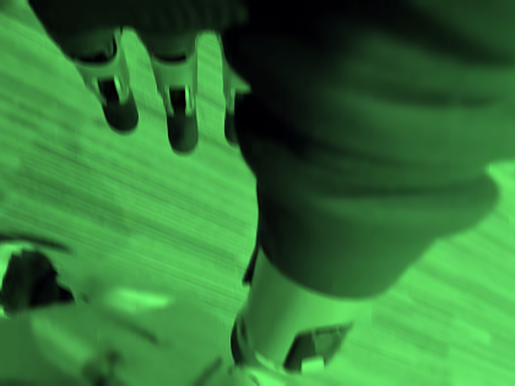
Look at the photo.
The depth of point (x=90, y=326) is 7.5 inches.
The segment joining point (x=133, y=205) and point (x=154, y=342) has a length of 15.9 inches.
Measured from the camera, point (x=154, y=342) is 7.6 inches away.
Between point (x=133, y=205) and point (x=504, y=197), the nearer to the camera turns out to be point (x=133, y=205).
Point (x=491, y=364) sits 35.2 inches from the camera.
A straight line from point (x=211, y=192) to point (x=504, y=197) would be 30.2 inches long.
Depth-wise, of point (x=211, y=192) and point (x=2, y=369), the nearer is point (x=2, y=369).
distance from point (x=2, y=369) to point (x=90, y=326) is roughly 2.1 inches
